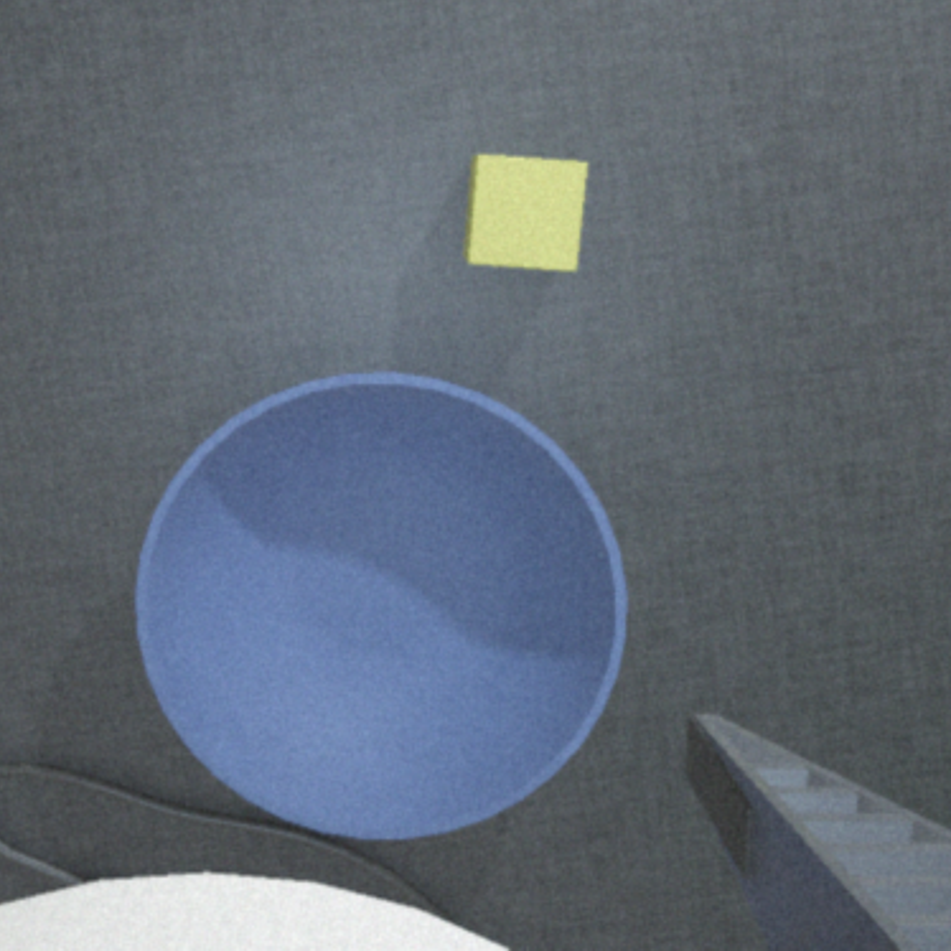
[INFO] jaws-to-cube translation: Right by 6 cm; up by 7 cm; forward by 17 cm.
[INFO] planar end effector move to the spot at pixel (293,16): Left by 1 cm; up by 13 cm.
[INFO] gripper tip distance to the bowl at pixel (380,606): 21 cm.
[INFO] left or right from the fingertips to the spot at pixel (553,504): Right.
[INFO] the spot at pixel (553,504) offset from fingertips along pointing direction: 18 cm.
